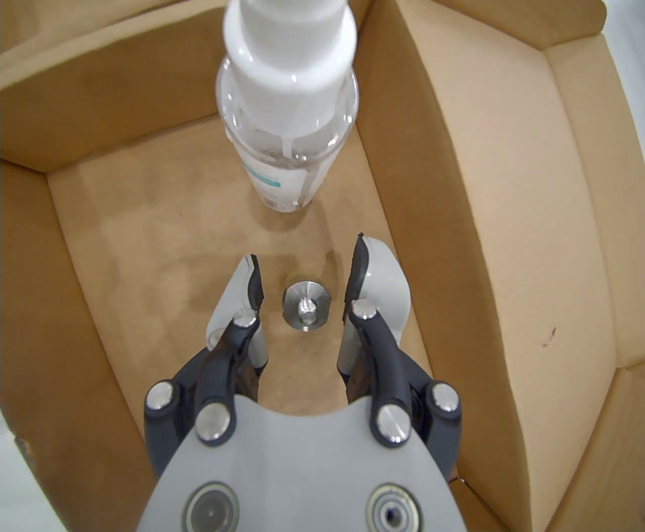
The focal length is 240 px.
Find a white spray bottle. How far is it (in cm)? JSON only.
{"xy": [285, 85], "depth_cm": 4.7}
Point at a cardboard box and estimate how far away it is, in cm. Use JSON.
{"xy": [496, 161], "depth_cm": 11.9}
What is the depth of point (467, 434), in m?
0.160
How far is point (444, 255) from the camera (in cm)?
13.0
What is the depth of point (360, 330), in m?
0.084
